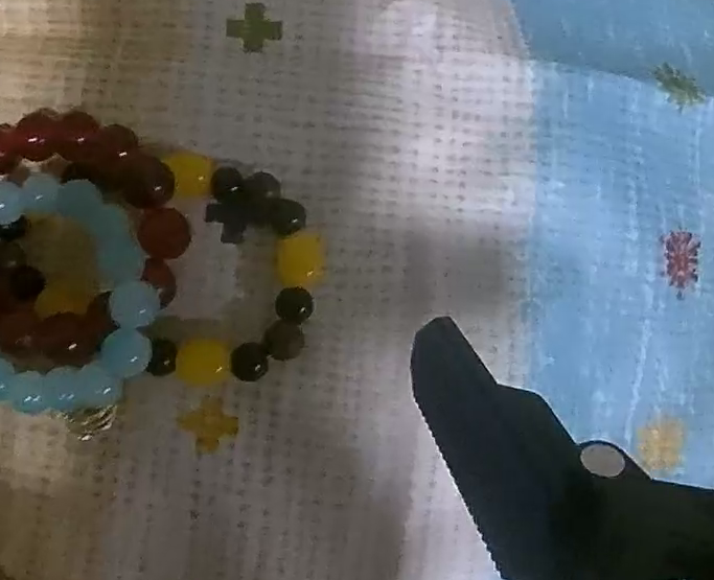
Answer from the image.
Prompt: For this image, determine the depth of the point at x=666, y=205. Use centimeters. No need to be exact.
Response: 19 centimeters

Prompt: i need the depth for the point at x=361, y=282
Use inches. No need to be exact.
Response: 7 inches

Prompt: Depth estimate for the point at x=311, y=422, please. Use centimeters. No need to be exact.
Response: 16 centimeters

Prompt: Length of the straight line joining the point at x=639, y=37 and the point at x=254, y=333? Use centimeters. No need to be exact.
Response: 17 centimeters

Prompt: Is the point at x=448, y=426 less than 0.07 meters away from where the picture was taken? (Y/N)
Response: N

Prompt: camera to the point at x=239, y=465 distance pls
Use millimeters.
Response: 160 millimeters

